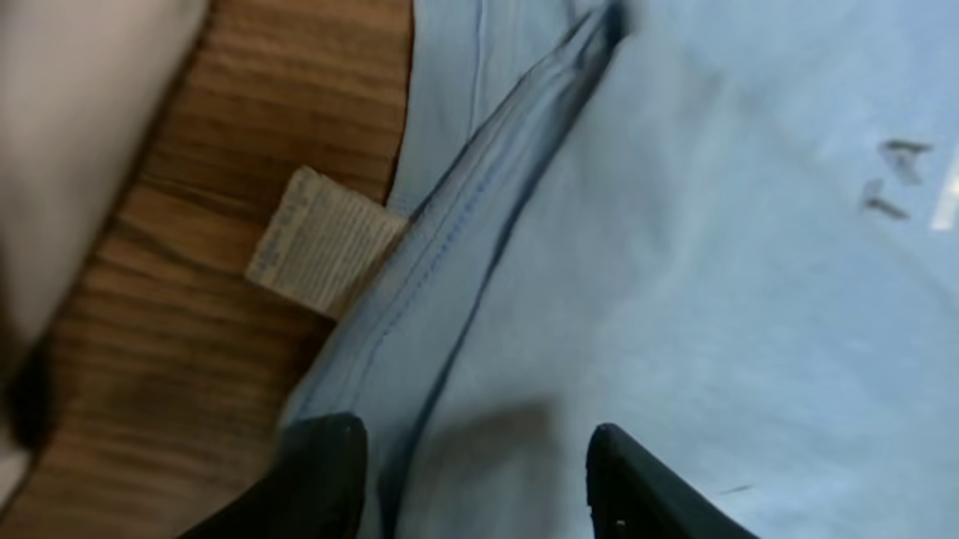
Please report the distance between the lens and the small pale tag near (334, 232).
That's 10.7 cm.
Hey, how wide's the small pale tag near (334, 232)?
Somewhere near 2.4 cm.
